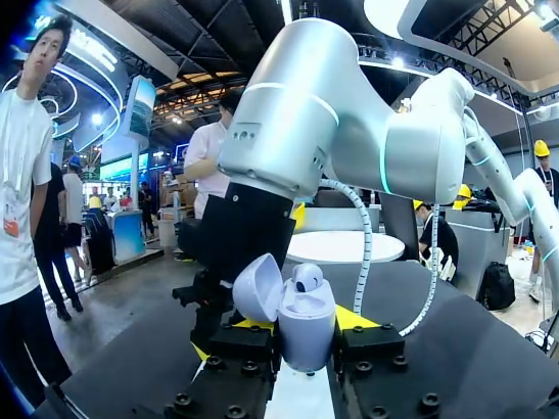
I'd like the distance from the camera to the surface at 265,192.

approximately 16.4 centimetres

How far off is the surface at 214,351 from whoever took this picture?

approximately 6.9 centimetres

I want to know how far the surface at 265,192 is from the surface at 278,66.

approximately 10.8 centimetres

